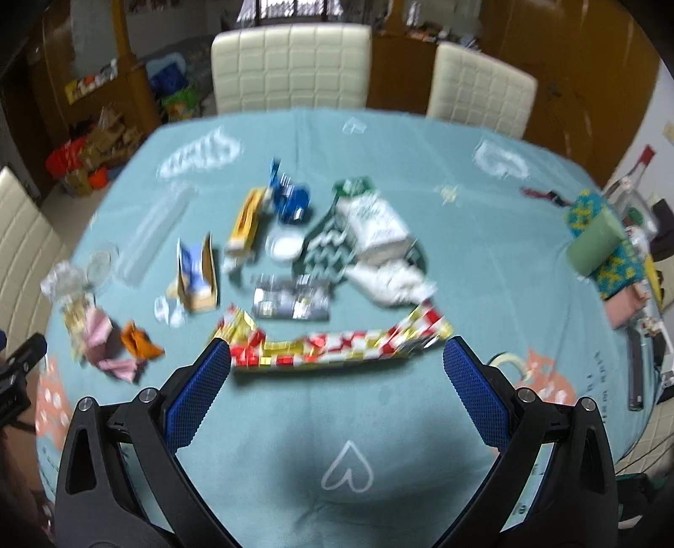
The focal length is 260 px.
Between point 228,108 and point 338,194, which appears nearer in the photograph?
point 338,194

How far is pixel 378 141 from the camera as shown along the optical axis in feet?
1.406

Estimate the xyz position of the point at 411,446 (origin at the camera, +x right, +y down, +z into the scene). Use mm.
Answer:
(64, 151, 179)

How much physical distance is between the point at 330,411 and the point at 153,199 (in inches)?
15.28

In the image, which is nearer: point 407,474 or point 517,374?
point 407,474

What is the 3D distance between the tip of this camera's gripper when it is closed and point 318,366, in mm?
77

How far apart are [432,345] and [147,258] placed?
338 millimetres

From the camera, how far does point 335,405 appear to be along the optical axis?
0.199 metres

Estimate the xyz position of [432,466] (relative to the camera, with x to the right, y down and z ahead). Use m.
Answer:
(0.084, 0.171, 0.167)

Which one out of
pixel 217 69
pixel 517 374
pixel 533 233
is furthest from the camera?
pixel 217 69

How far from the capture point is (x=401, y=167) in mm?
388

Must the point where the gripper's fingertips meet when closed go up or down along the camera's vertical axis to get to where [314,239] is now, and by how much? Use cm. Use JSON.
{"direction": "up", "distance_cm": 7.2}

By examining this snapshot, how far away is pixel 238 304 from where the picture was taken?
0.803 ft

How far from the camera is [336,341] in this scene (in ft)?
0.687

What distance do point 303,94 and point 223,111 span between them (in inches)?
8.49

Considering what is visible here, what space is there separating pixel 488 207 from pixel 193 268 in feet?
1.392

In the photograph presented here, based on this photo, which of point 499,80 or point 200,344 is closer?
point 200,344

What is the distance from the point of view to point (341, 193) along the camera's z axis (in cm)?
28.4

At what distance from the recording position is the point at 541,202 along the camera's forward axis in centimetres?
38.6

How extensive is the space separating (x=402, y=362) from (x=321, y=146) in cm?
36.0

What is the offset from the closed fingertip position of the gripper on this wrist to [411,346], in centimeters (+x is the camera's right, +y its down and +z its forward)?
(6.4, 2.9, 8.3)

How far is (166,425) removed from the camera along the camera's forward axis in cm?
5.5

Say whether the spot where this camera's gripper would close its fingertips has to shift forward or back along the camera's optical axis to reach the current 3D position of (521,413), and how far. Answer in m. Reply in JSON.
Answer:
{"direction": "back", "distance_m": 0.074}

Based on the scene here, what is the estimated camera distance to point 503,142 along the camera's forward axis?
1.689 ft

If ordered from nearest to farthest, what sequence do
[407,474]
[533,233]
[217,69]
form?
[407,474] < [533,233] < [217,69]

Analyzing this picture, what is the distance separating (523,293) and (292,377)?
0.292 metres

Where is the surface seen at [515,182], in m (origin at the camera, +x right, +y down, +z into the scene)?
(0.361, -0.177, 0.411)
